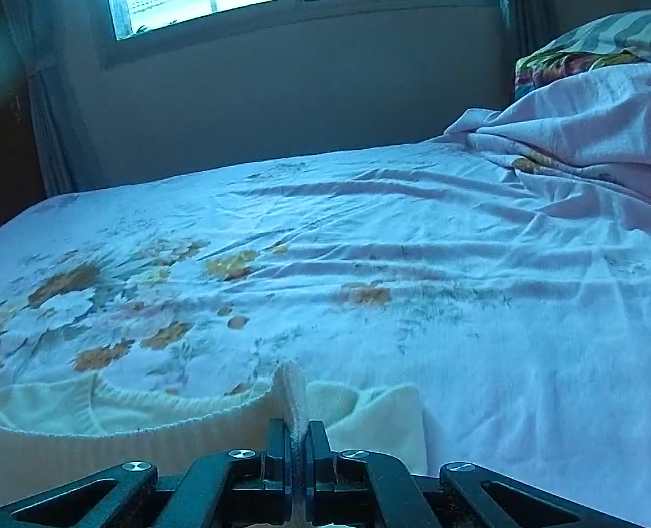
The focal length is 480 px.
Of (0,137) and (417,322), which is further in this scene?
(0,137)

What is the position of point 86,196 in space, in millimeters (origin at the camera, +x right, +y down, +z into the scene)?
(-644, -196, 1194)

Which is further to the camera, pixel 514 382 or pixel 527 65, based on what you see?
pixel 527 65

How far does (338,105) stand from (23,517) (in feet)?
5.891

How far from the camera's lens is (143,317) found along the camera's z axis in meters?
0.495

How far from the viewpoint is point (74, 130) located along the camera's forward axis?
1802 millimetres

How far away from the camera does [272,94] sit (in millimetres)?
1746

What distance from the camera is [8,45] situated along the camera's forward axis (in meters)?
1.693

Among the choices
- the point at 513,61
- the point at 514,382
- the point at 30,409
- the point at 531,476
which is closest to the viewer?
the point at 531,476

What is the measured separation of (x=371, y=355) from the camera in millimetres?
374

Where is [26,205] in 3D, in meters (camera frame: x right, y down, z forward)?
(-1.415, -0.317, 1.987)

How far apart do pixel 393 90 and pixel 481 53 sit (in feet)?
1.205

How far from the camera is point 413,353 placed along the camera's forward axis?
1.204ft

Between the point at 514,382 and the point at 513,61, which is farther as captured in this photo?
the point at 513,61

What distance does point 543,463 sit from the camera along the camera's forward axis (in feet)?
0.823

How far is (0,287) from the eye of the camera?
69.5 centimetres

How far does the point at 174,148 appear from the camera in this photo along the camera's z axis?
1.847 meters

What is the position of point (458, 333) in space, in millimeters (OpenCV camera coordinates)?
(108, 55, 379)

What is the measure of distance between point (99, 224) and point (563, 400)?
0.906m

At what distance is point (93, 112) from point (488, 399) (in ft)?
6.604

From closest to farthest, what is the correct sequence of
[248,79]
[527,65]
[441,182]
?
[441,182] < [527,65] < [248,79]

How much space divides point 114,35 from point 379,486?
212.8 cm

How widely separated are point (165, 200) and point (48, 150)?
1.187 m
